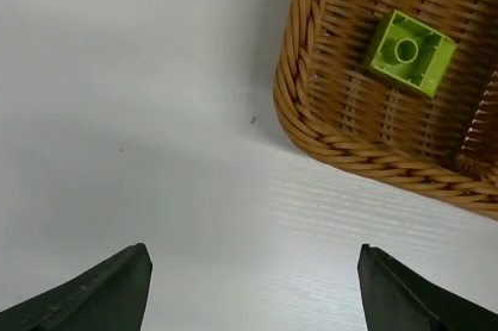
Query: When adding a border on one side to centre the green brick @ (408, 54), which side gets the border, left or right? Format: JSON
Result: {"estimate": "right"}
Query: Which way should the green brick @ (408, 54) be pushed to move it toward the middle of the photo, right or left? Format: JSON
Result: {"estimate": "left"}
